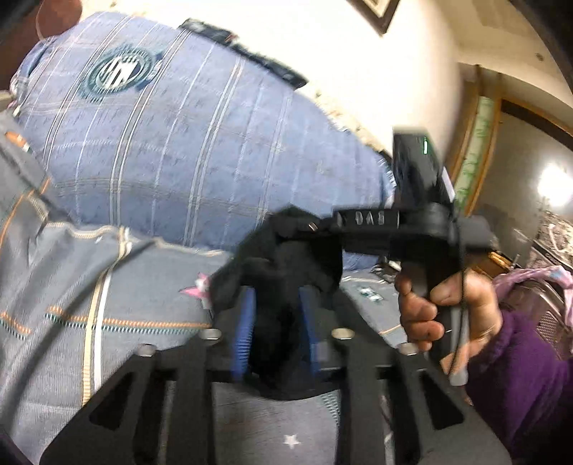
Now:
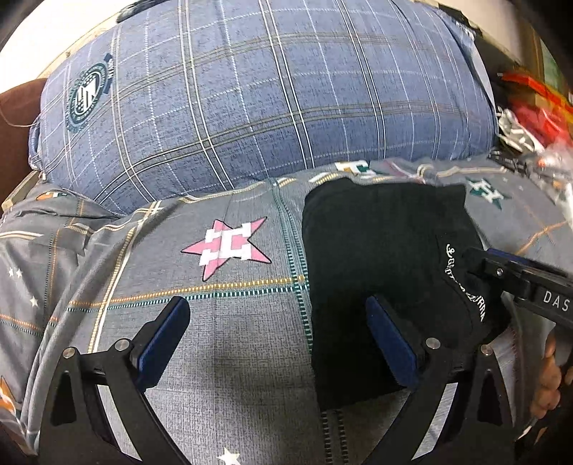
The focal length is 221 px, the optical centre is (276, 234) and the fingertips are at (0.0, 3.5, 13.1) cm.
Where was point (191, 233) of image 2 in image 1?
[180, 277]
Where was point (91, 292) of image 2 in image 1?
[73, 304]
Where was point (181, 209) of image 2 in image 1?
[155, 249]
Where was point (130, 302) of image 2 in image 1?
[133, 327]
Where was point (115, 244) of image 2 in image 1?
[103, 258]
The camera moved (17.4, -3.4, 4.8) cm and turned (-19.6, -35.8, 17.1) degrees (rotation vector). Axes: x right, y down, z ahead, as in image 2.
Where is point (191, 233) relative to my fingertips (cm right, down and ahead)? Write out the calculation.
In image 1: (180, 277)
Lens distortion: small
Corrected for the turn = (180, 277) rotated by (19.6, 35.8, -17.1) degrees = (328, 203)
Disparity in x = 328 - 191 = 137 px
Pixels from centre = 328 - 276 = 52 px
Depth = (focal length * move right - pixels from centre * move ahead) / disparity = (221 * 17.4 - 52 * 4.8) / 137 = (3845.4 - 249.6) / 137 = 3595.8 / 137 = 26.2 cm
Right of the camera: about -10.7 cm
Down from the camera: about -0.1 cm
From the fingertips = (right, down, depth) - fingertips = (-10.7, -0.1, 26.2) - (0.0, 3.5, 13.1) = (-10.7, -3.6, 13.1) cm
Between the fingers? no
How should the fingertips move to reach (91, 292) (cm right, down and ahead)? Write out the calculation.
In image 1: (73, 304)
Lens distortion: too large to triangulate
Depth: about 20.1 cm
Right of the camera: about -23.6 cm
Down from the camera: about 7.4 cm
From the fingertips = (right, down, depth) - fingertips = (-23.6, 7.4, 20.1) - (0.0, 3.5, 13.1) = (-23.6, 3.9, 7.0) cm
Between the fingers? no
